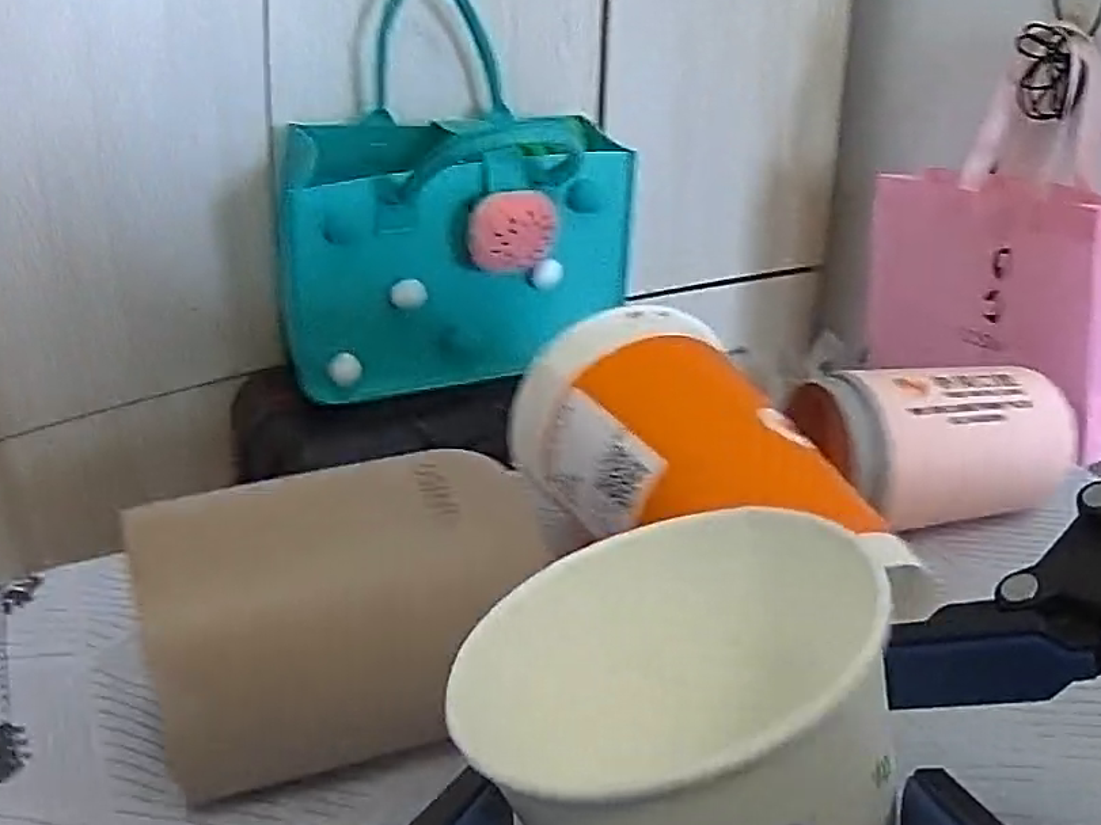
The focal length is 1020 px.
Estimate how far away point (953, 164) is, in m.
1.053
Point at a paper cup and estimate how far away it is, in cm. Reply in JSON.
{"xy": [674, 702], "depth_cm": 15.2}
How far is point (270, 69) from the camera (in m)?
0.751
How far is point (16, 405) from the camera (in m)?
0.747
